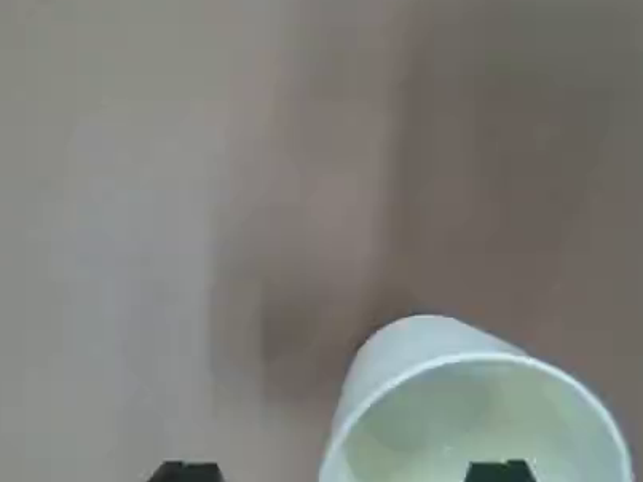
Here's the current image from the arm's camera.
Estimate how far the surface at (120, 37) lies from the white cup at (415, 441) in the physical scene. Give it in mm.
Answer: 169 mm.
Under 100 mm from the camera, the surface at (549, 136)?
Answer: No.
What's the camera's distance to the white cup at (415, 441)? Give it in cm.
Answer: 21.8 cm.
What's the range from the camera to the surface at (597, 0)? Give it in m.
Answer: 0.208 m.
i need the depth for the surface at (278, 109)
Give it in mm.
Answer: 213 mm.
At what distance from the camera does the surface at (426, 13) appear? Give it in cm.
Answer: 20.9 cm.
